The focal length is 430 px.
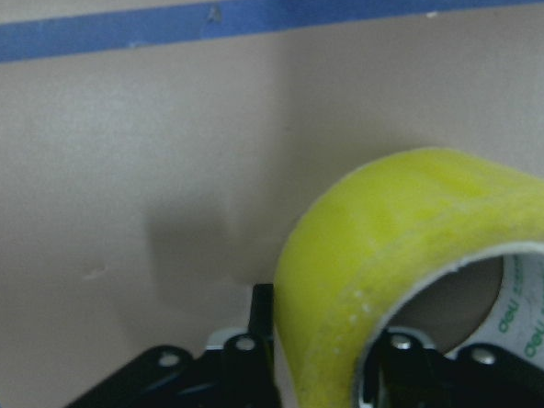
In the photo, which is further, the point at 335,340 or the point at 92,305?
the point at 92,305

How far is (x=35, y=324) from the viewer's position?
0.149 m

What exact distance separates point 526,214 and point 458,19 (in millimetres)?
71

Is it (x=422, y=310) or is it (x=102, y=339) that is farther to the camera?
(x=102, y=339)

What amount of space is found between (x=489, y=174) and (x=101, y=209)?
4.67 inches

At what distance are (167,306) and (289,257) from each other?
48 millimetres

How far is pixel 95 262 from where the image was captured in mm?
145

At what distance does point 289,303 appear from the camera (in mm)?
132

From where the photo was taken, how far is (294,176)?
0.475 feet

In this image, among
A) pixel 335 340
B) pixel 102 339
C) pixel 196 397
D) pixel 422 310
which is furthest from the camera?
pixel 102 339

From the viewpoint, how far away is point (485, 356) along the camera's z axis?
0.339ft

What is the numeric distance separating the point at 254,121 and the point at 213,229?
0.039 meters

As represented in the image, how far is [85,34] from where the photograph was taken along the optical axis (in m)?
0.122

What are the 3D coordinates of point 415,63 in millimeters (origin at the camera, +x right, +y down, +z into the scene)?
(46, -45, 138)

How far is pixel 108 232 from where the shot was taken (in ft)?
0.466

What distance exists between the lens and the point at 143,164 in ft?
0.447

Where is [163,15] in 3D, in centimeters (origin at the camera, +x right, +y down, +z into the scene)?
(-3.1, -5.4, 12.3)

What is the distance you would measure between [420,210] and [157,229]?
0.084 m

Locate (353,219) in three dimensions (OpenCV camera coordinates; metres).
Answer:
(0.023, 0.004, 0.122)

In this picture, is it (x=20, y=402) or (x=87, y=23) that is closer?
(x=87, y=23)

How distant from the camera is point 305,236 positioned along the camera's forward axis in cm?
13.8

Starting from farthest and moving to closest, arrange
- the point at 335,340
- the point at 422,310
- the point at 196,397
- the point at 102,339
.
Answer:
1. the point at 102,339
2. the point at 422,310
3. the point at 335,340
4. the point at 196,397

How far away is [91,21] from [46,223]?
0.063 m
